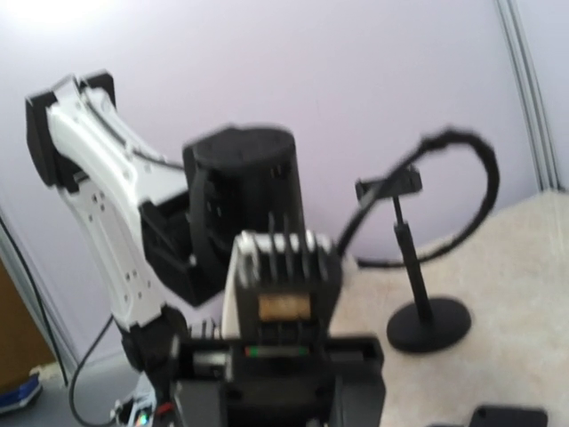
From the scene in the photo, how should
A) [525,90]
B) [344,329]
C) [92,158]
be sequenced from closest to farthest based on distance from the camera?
[92,158] → [344,329] → [525,90]

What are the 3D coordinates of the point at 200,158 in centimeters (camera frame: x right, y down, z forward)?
(-4.3, -2.9, 23.9)

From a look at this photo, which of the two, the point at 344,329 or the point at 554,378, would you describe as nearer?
the point at 554,378

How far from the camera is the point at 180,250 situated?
0.30 m

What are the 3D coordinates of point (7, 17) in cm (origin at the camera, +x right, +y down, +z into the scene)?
(-46.7, -33.7, 67.1)

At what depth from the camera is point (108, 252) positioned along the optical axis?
0.51 metres

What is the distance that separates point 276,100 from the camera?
767 millimetres

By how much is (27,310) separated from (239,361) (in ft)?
2.58

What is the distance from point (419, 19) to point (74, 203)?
0.66m

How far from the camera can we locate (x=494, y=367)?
0.46 m

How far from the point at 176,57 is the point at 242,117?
5.97 inches

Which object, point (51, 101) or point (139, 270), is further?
point (139, 270)

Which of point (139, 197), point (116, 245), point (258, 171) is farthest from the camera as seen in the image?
point (116, 245)

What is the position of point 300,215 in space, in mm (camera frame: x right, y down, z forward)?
(11, 1, 251)

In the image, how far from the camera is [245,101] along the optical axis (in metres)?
0.76

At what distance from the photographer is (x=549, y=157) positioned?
2.715 ft

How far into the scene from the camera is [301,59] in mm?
756

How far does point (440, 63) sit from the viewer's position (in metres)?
0.79

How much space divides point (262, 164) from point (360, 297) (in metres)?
0.54

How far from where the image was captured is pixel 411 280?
55.5cm

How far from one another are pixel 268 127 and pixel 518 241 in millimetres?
587

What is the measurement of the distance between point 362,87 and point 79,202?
20.52 inches

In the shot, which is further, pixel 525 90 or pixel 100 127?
pixel 525 90
